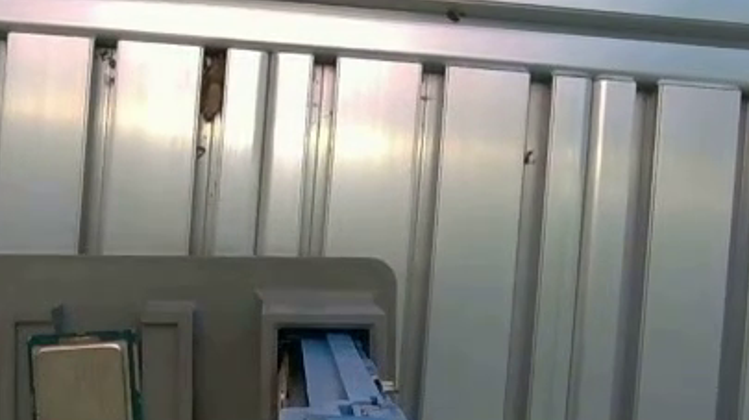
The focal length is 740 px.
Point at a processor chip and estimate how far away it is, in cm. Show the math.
Pixel: (84, 372)
Opposite edges: (33, 389), (137, 382)
Size in the image = √((137 - 33)² + (389 - 382)²) = 104 px
Actual size ≈ 3.4 cm
Distance from the camera = focal length × actual size / size in the image = 740 × 3.4 / 104 = 24.2 cm
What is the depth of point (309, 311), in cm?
22.4
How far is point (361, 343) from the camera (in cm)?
22.1
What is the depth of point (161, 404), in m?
0.249
